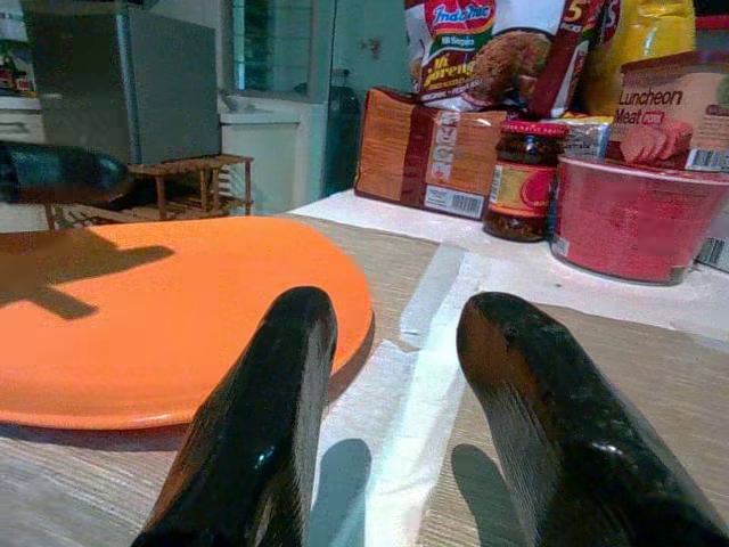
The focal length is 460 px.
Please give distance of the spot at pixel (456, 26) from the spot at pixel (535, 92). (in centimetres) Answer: 11
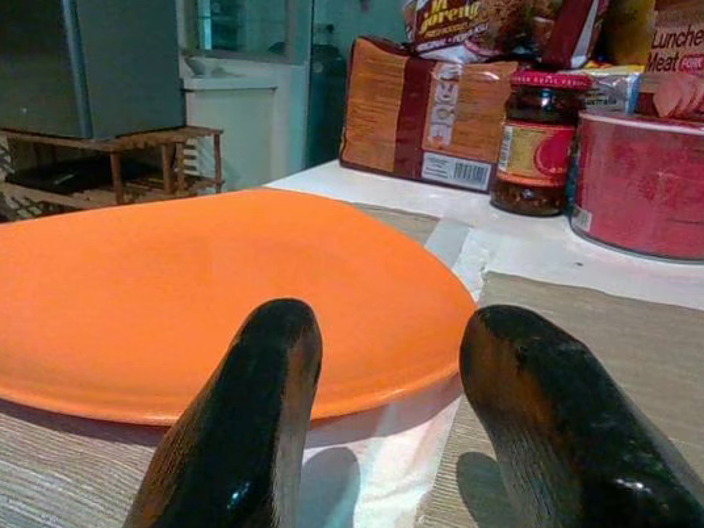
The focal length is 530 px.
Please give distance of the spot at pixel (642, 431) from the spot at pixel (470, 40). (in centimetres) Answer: 46
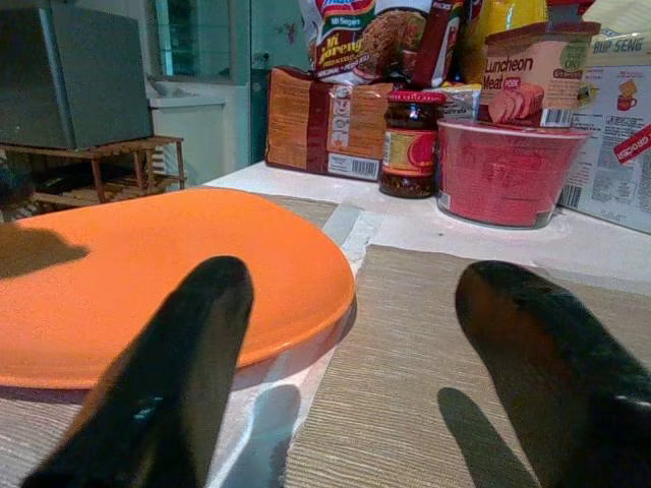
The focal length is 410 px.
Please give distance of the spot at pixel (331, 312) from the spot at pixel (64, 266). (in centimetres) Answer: 16
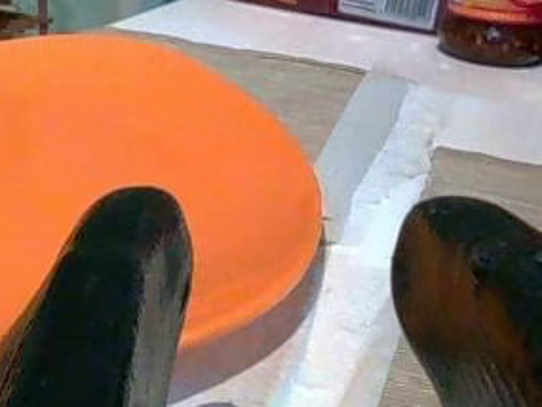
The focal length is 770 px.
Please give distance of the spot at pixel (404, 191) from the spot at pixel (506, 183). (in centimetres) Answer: 4
